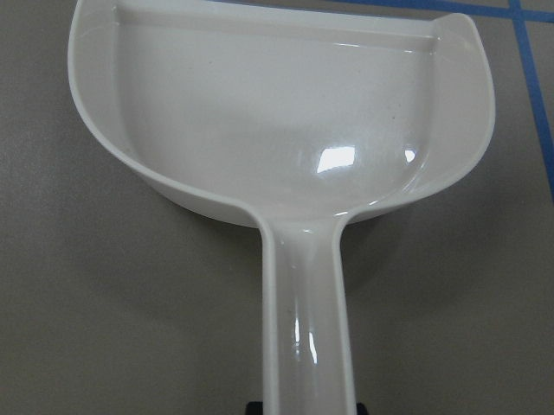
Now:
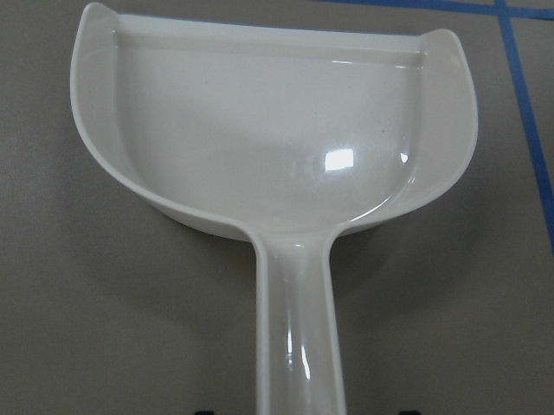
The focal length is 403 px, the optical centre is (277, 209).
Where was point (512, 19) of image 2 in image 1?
[526, 22]
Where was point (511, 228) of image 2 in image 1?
[524, 234]
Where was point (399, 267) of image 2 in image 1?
[408, 271]
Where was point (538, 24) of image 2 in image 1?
[553, 27]
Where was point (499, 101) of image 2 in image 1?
[512, 104]
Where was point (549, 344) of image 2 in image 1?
out of view
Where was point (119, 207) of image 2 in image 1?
[120, 203]
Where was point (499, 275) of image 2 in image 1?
[512, 281]
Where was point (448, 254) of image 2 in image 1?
[459, 259]
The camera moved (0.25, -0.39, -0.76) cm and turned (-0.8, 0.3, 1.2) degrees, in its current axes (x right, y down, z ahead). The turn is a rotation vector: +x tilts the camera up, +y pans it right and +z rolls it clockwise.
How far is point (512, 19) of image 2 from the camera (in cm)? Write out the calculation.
Match in image 1: (526, 22)
Lens distortion: small
Corrected for the turn = (526, 22) rotated by (0.8, -0.3, -1.2) degrees = (521, 11)
Shift in x = 521 - 512 = 9 px, too small to triangulate
Estimated depth ≈ 31.4 cm
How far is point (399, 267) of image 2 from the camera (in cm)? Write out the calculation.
Match in image 1: (408, 271)
Lens distortion: small
Corrected for the turn = (408, 271) rotated by (0.8, -0.3, -1.2) degrees = (407, 262)
Shift in x = 407 - 399 = 8 px, too small to triangulate
Estimated depth ≈ 24.0 cm
